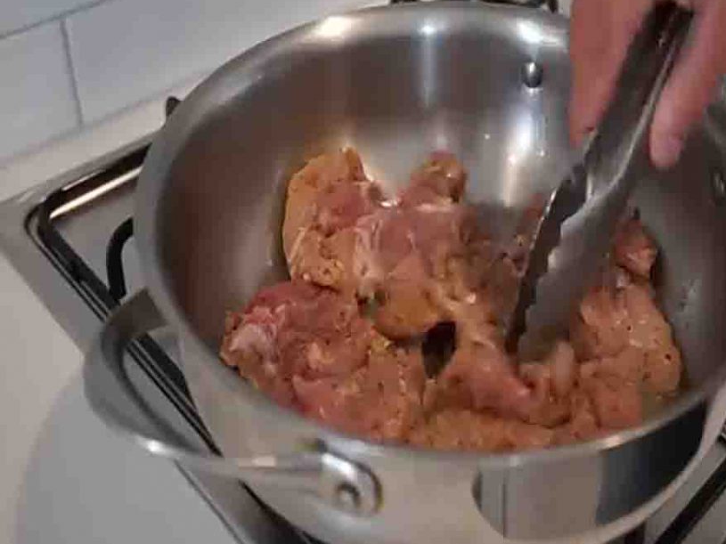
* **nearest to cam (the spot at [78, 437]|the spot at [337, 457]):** the spot at [337, 457]
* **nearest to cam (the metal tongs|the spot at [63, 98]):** the metal tongs
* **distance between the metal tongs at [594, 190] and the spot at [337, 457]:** 6 inches
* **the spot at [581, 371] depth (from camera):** 34 inches
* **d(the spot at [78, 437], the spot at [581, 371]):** 8 inches
